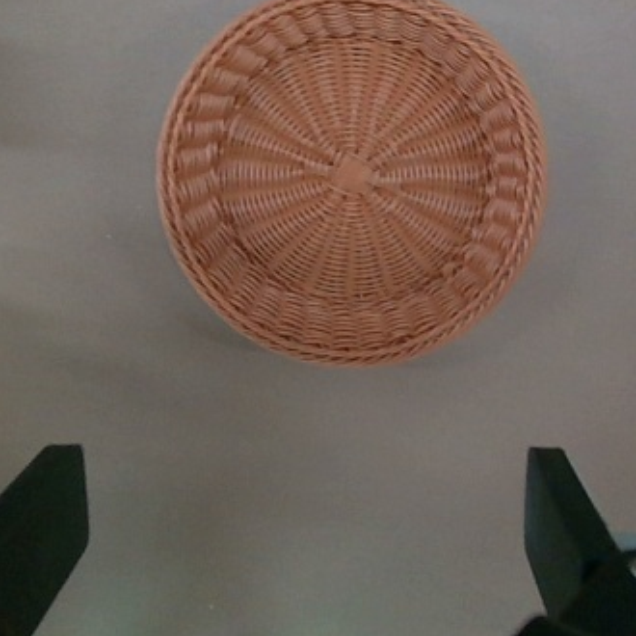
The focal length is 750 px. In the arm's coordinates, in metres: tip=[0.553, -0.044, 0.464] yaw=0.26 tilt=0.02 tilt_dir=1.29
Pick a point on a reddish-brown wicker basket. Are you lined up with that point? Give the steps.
Reddish-brown wicker basket: pixel (351, 155)
Where the gripper would land: (342, 202)
Error right in the image: about 0.008 m
Error up in the image: about 0.038 m
Image right, in the arm's axes = (cos(yaw), sin(yaw)) = (cos(0.26), sin(0.26)) = (0.966, 0.257)
Image up, in the arm's axes = (-sin(yaw), cos(yaw)) = (-0.257, 0.966)
Move = error right * image right + error up * image up = 0.008 * (0.966, 0.257) + 0.038 * (-0.257, 0.966) = (-0.002, 0.039) m
Goal = tip + move = (0.553, -0.044) + (-0.002, 0.039) = (0.551, -0.005) m
Length of the move = sqrt((-0.002)^2 + 0.039^2) = 0.039 m
Lined up (within 0.02 m)? 0.039 >= 0.02, so no
